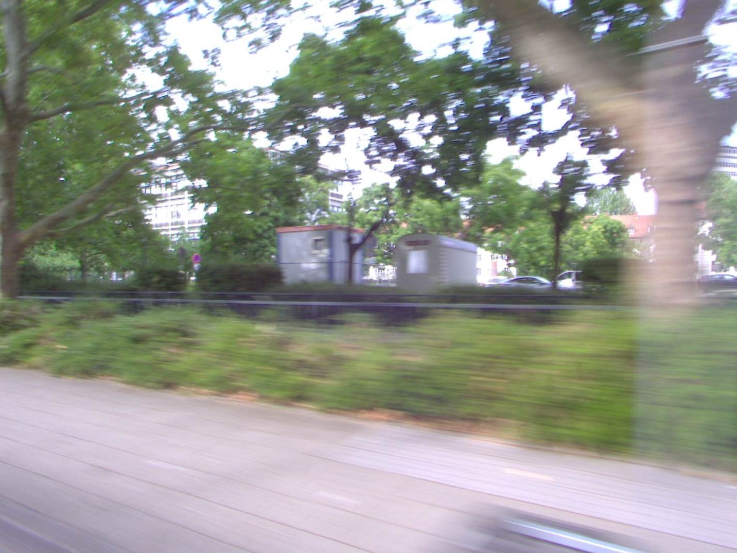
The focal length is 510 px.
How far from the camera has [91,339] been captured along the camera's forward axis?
730cm

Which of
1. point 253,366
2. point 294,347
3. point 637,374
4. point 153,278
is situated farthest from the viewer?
point 153,278

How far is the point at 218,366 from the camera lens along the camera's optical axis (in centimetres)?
633

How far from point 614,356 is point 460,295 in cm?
729

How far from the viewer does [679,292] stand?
3.95 metres

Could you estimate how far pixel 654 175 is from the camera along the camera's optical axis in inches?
159

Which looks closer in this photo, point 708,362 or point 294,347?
point 708,362

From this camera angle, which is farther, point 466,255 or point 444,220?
point 444,220

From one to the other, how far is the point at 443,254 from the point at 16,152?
13013 millimetres

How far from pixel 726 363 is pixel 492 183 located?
22.1 metres

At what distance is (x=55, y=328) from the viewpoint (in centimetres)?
853

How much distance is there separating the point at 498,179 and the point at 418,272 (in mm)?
7701

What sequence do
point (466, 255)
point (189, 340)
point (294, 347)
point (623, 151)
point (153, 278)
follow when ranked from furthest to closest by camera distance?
point (466, 255) > point (153, 278) > point (189, 340) > point (294, 347) > point (623, 151)

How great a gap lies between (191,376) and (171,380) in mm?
411

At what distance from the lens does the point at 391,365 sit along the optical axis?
4.76 metres

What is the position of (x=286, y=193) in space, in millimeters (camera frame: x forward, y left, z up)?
(18308, 2918, 2856)

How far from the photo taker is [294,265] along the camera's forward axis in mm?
22275

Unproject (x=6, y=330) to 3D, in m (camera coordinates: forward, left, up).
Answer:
(9.69, 6.82, -0.98)

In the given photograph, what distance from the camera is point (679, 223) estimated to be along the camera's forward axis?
3.94 metres

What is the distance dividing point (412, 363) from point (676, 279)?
2257 mm

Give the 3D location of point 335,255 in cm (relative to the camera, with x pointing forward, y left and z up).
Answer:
(2139, 139, 84)

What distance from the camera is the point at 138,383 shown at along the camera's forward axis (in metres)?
6.66

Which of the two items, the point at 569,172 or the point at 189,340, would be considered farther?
the point at 569,172
